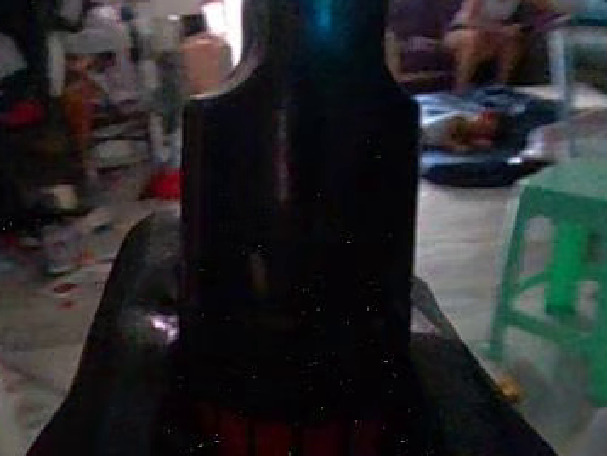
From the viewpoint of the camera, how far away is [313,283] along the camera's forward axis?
63 mm

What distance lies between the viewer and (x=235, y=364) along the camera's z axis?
0.065 metres

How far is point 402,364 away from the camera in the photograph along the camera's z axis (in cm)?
7.0

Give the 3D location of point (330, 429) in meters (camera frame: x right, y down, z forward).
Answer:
(0.003, 0.020, 0.067)

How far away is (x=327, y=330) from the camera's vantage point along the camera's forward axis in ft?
0.211

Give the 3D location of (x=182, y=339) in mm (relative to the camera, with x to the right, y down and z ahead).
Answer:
(-12, 11, 68)

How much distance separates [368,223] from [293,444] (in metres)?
0.023

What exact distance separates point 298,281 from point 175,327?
15mm

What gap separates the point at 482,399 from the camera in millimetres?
70

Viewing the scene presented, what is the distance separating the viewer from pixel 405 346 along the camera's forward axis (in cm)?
7.0

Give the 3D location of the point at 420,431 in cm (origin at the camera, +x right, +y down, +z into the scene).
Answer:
(1.1, 2.0, 6.7)

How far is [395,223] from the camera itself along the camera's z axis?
66 millimetres

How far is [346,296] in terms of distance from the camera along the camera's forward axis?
64 mm

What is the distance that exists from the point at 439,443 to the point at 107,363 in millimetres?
33

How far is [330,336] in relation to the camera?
0.212 ft
